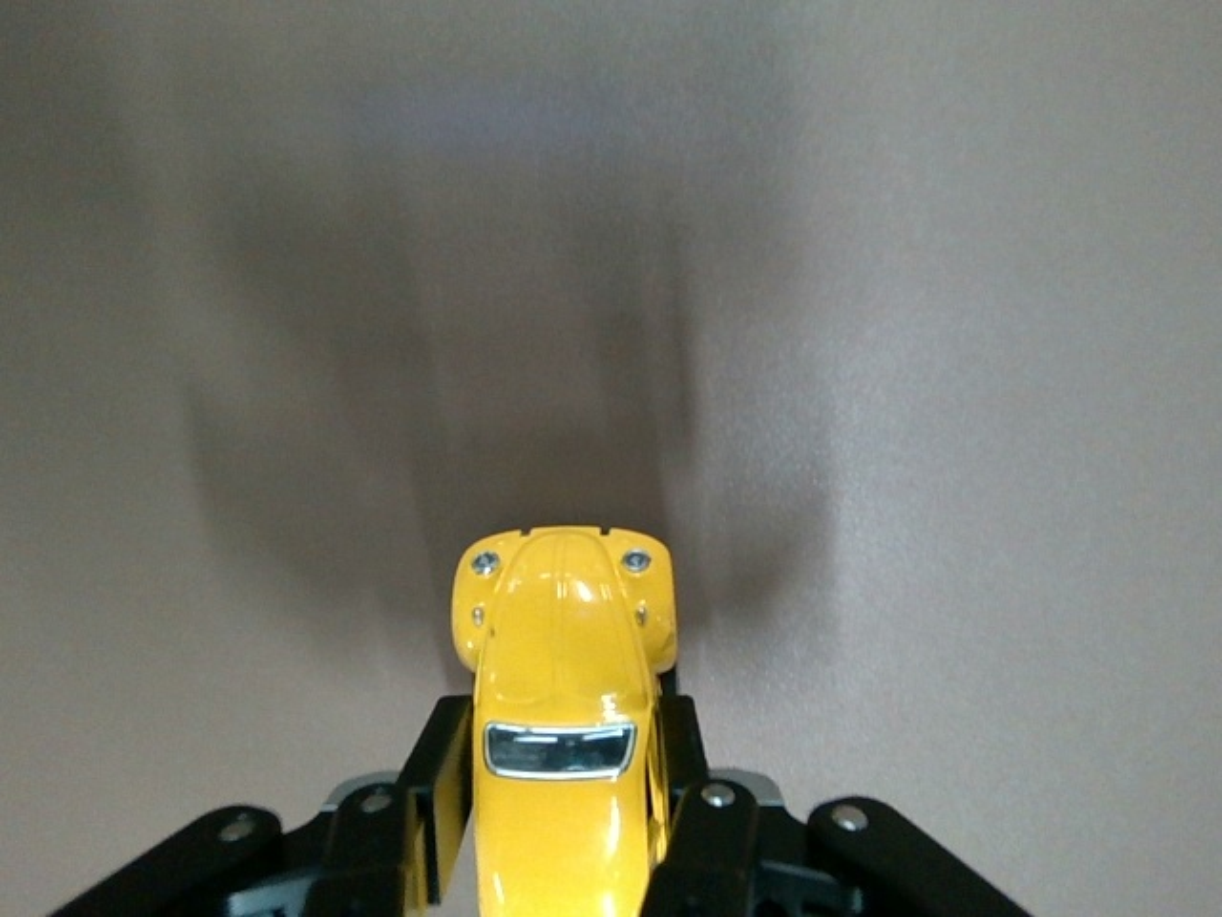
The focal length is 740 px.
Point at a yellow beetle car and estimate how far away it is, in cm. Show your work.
Pixel: (562, 616)
Opposite edges: (474, 722), (653, 722)
Apparent size = 653 - 474 = 179 px
Actual size ~ 3.3 cm
Depth = focal length * actual size / apparent size = 740 * 3.3 / 179 = 13.6 cm
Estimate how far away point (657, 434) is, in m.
0.160
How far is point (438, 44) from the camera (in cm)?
14.9
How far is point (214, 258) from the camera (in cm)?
16.0
